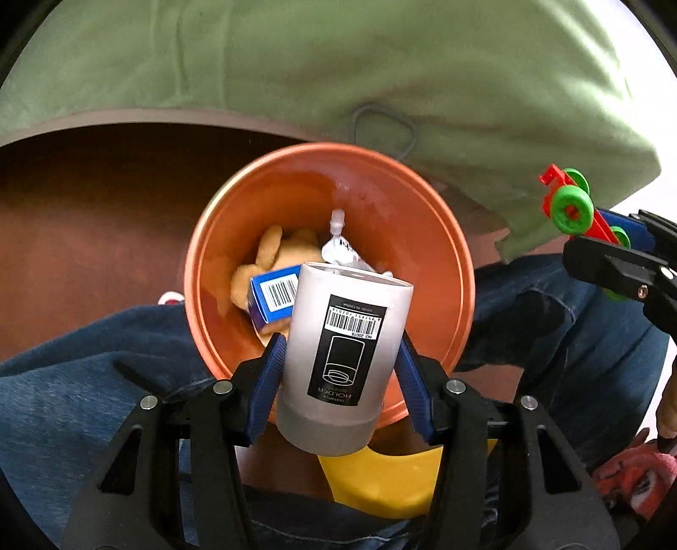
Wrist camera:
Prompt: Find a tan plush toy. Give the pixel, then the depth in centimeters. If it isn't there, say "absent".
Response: (x=271, y=254), 29.2 cm

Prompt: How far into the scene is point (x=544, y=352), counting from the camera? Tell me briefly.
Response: Roughly 22.2 cm from the viewpoint.

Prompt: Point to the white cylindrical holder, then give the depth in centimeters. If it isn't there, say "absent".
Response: (x=343, y=356), 8.5 cm

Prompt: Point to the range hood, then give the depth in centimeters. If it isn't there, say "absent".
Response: absent

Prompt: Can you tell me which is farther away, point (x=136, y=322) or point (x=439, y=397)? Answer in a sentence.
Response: I think point (x=136, y=322).

